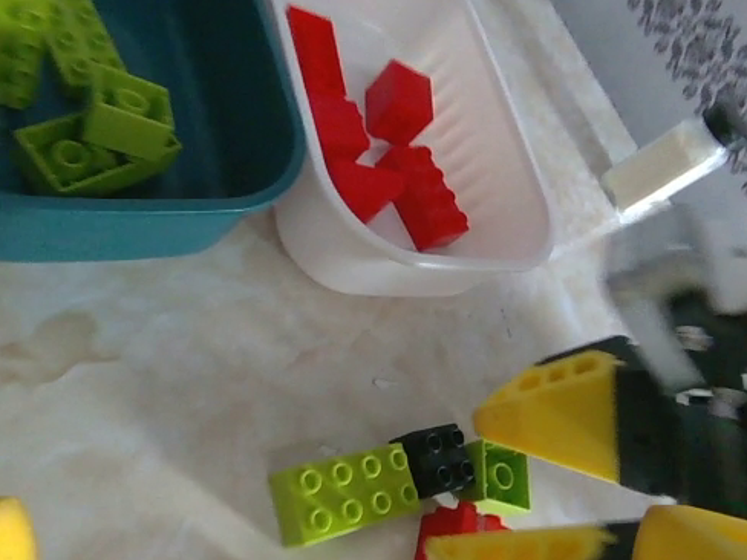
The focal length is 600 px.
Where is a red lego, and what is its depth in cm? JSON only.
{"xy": [398, 95], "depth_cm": 37.5}
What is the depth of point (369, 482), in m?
0.268
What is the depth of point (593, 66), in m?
0.700
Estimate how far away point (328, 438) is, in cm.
29.0
